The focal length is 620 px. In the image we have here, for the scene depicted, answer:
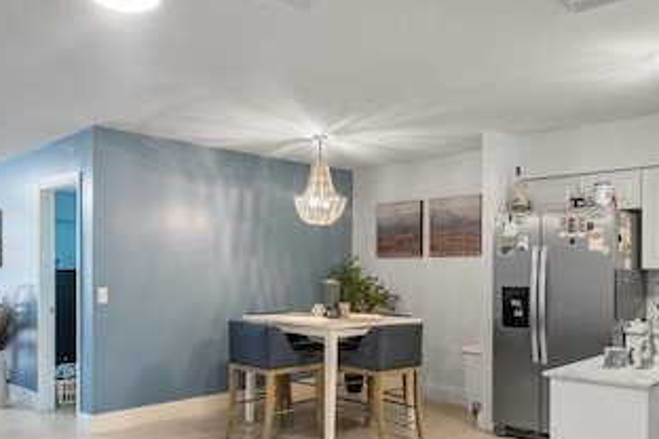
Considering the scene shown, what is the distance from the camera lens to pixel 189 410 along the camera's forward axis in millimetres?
5392

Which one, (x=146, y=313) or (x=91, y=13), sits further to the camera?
(x=146, y=313)

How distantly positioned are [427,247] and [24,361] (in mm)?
4203

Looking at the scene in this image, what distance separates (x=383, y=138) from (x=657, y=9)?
2.74 m

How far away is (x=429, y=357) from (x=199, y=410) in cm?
244

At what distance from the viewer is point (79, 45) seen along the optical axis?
3.23 metres

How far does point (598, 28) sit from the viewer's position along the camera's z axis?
3.15 meters

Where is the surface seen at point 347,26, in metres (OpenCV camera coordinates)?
(0.08, -0.91, 3.07)

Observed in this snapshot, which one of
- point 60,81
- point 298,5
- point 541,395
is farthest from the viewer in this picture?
point 541,395

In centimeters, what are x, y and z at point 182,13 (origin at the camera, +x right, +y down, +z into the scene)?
(-67, -92, 288)

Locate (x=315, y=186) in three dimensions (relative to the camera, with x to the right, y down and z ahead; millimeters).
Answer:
(-118, -240, 4881)

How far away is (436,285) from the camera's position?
21.1 ft

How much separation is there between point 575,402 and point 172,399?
3550mm

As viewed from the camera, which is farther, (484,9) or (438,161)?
(438,161)

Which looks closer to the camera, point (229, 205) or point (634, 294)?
point (634, 294)

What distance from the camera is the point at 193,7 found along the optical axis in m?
2.82

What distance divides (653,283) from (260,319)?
305 centimetres

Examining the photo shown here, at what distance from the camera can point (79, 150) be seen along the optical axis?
5125 millimetres

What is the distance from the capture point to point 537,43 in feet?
10.9

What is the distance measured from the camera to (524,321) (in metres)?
4.88

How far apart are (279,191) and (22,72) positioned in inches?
124

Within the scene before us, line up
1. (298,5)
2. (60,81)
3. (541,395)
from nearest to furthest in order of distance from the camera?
(298,5) < (60,81) < (541,395)

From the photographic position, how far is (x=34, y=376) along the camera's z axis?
567cm
